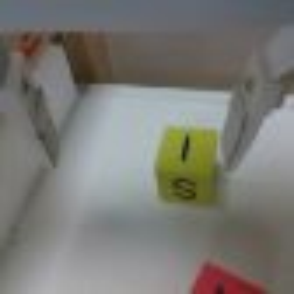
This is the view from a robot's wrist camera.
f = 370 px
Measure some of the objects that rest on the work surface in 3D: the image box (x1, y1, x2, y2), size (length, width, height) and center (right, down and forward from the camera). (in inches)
1. yellow letter cube: [154, 126, 217, 206]; [1.4, 1.3, 1.4]; [1.0, 0.5, 9.1] in

